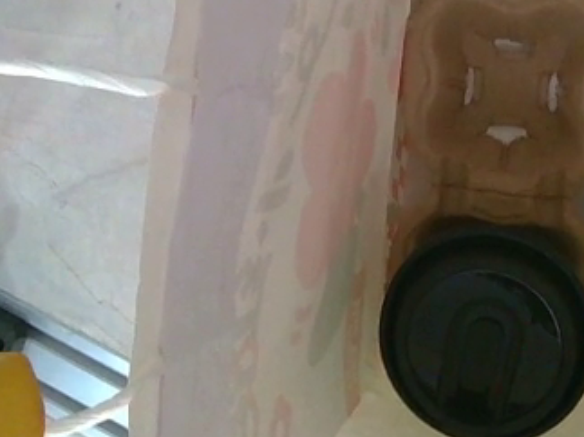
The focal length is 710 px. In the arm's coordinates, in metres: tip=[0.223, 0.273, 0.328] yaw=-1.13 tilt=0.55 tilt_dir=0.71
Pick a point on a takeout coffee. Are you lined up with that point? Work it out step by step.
Takeout coffee: at (489, 333)
Going straight down, the gripper lands at: (468, 241)
Offset right in the picture ≈ 0.008 m
Offset up in the picture ≈ -0.036 m
Picture right, in the arm's axes = (cos(yaw), sin(yaw)) = (cos(-1.13), sin(-1.13)) = (0.427, -0.904)
Picture up, in the arm's axes = (-sin(yaw), cos(yaw)) = (0.904, 0.427)
Move = offset right × picture right + offset up × picture up = 0.008 × (0.427, -0.904) + (-0.036) × (0.904, 0.427) = (-0.029, -0.023) m
Target = tip + move = (0.223, 0.273) + (-0.029, -0.023) = (0.194, 0.250) m
Distance to move = √((-0.029)² + (-0.023)²) = 0.037 m
Lined up (within 0.02 m)? 0.037 ≥ 0.02, so no
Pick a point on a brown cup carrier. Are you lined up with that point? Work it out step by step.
Brown cup carrier: at (510, 74)
Going straight down, the gripper lands at: (468, 241)
Offset right in the picture ≈ 0.020 m
Offset up in the picture ≈ 0.080 m
Picture right, in the arm's axes = (cos(yaw), sin(yaw)) = (cos(-1.13), sin(-1.13)) = (0.427, -0.904)
Picture up, in the arm's axes = (-sin(yaw), cos(yaw)) = (0.904, 0.427)
Move = offset right × picture right + offset up × picture up = 0.020 × (0.427, -0.904) + 0.080 × (0.904, 0.427) = (0.081, 0.016) m
Target = tip + move = (0.223, 0.273) + (0.081, 0.016) = (0.304, 0.289) m
Distance to move = √(0.081² + 0.016²) = 0.083 m
Lined up (within 0.02 m)? 0.083 ≥ 0.02, so no
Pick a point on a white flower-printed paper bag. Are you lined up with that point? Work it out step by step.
White flower-printed paper bag: at (279, 138)
Going straight down, the gripper lands at: (468, 241)
Offset right in the picture ≈ -0.053 m
Offset up in the picture ≈ 0.039 m
Picture right, in the arm's axes = (cos(yaw), sin(yaw)) = (cos(-1.13), sin(-1.13)) = (0.427, -0.904)
Picture up, in the arm's axes = (-sin(yaw), cos(yaw)) = (0.904, 0.427)
Move = offset right × picture right + offset up × picture up = -0.053 × (0.427, -0.904) + 0.039 × (0.904, 0.427) = (0.013, 0.065) m
Target = tip + move = (0.223, 0.273) + (0.013, 0.065) = (0.236, 0.338) m
Distance to move = √(0.013² + 0.065²) = 0.066 m
Lined up (within 0.02 m)? 0.066 ≥ 0.02, so no
